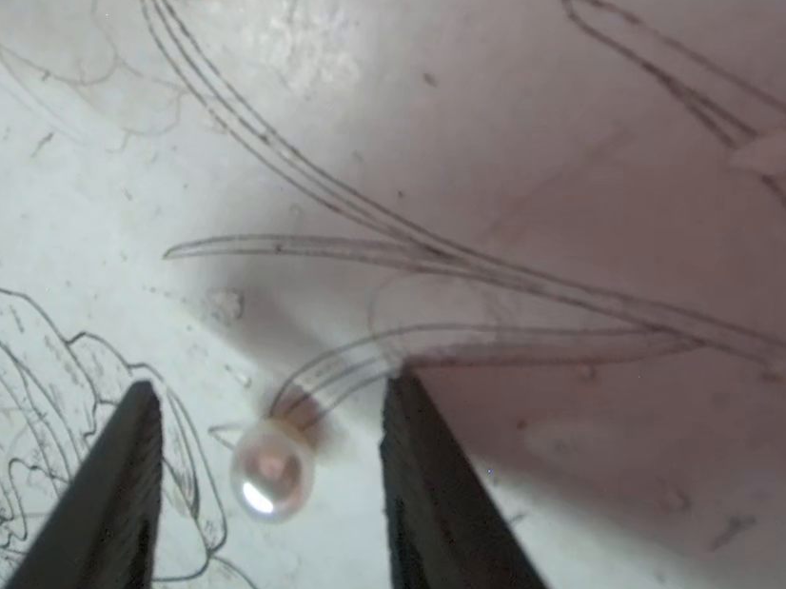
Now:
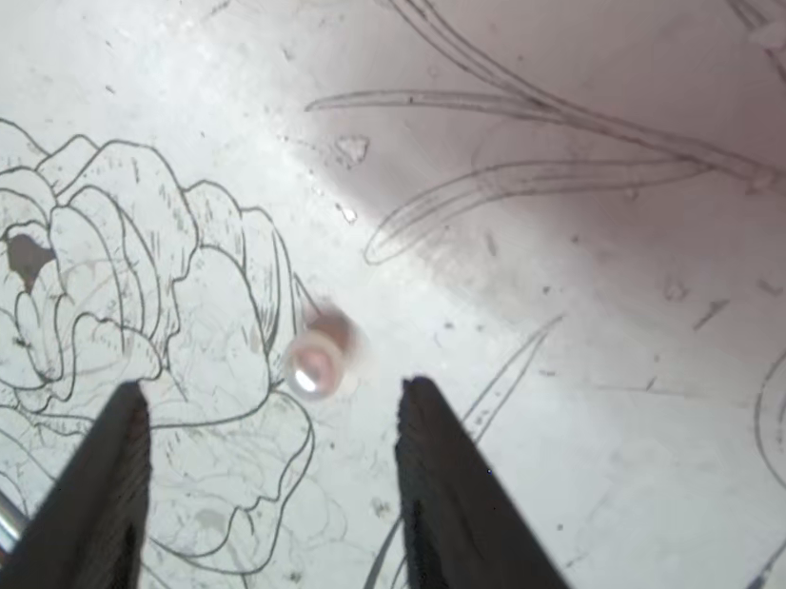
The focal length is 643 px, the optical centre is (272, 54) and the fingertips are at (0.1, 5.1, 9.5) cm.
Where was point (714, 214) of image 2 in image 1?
[714, 405]
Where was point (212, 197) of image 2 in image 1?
[96, 351]
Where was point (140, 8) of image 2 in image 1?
out of view
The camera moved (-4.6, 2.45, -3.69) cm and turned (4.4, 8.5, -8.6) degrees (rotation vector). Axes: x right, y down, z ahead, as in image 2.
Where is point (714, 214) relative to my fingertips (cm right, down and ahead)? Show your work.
Match in image 1: (714, 405)
Lens distortion: small
With the camera's turn undone = (714, 405) rotated by (-4.4, -8.5, 8.6) degrees = (546, 494)
Disparity in y = 494 - 214 = 280 px
Pixels from centre = 494 - 54 = 440 px
Depth = (focal length * move down - pixels from centre * move ahead) / disparity = (643 * 2.45 - 440 * (-3.69)) / 280 = (1575.35 - (-1623.6)) / 280 = 3198.95 / 280 = 11.4 cm
Right of the camera ≈ 7.9 cm
Down from the camera ≈ 2.7 cm
From the fingertips = (right, down, depth) - fingertips = (7.9, 2.7, 11.4) - (0.1, 5.1, 9.5) = (7.8, -2.4, 1.9) cm
Between the fingers? no
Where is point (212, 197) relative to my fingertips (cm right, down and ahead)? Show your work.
Match in image 1: (96, 351)
Lens distortion: small
With the camera's turn undone = (96, 351) rotated by (-4.4, -8.5, 8.6) degrees = (-73, 393)
Disparity in x = -73 - 212 = -285 px
Pixels from centre = -73 - 272 = -345 px
Depth = (focal length * move right - pixels from centre * move ahead) / disparity = (643 * (-4.6) - (-345) * (-3.69)) / (-285) = (-2957.8 - 1273.05) / (-285) = -4230.85 / (-285) = 14.8 cm
Right of the camera ≈ -1.4 cm
Down from the camera ≈ 3.1 cm
From the fingertips = (right, down, depth) - fingertips = (-1.4, 3.1, 14.8) - (0.1, 5.1, 9.5) = (-1.5, -2.0, 5.3) cm
Between the fingers? no
